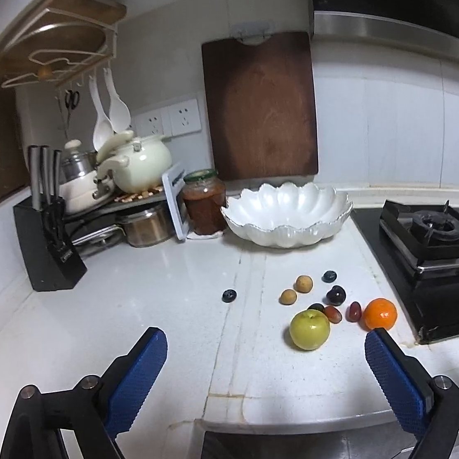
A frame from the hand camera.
Split the photo with one vertical cut so the white teapot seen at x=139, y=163 and the green apple land in different parts: is the white teapot in the right or left part?
Answer:
Left
If the left and right halves of the photo were swapped, would the orange seen at x=379, y=314 end up in the right half?
Answer:
No
After rotating the image 180 degrees, does the white teapot appear to the left of the orange seen at x=379, y=314?
Answer:
No
Would the green apple overhang the gripper more than the white teapot does?
Answer:
No
A case fits the white teapot snugly. Would there be room to spare if the green apple were put in it instead?
Answer:
Yes
Reading the photo row by row from the top, which of the green apple or the white teapot would you reach first?
Answer:
The white teapot
